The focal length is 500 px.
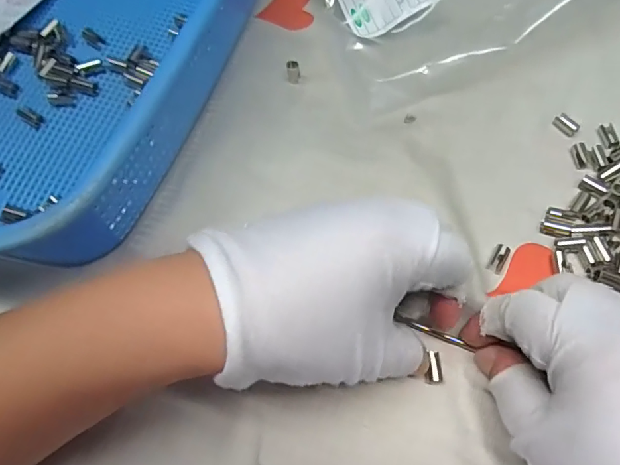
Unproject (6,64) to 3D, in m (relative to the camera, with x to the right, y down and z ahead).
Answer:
(-0.190, -0.106, 0.330)

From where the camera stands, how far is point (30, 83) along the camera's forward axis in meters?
0.323

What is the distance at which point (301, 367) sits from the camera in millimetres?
180

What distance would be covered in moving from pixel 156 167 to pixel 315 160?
3.49 inches

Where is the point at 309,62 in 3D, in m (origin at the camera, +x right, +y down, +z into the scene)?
(0.000, -0.112, 0.326)

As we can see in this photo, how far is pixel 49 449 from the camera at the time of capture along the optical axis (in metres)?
0.208

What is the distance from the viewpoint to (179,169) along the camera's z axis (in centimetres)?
30.2

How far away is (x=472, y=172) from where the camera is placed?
0.925ft

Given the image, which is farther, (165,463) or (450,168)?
(450,168)

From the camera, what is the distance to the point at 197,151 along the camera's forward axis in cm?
30.6

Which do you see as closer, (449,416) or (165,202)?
(449,416)

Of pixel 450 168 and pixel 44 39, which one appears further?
pixel 44 39

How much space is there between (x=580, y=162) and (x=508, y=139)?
4.3 centimetres

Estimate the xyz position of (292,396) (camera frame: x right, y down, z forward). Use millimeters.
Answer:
(-8, 79, 241)

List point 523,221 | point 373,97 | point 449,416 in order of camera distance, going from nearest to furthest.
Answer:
point 449,416
point 523,221
point 373,97

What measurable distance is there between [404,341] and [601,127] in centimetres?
18.9

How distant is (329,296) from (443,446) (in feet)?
0.337

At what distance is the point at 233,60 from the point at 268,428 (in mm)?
228

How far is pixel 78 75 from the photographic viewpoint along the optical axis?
12.71 inches

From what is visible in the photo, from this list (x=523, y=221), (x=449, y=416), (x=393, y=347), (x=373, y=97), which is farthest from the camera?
(x=373, y=97)

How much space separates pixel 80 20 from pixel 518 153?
298 mm

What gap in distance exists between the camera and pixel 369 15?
1.072 ft

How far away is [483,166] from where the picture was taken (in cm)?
28.3
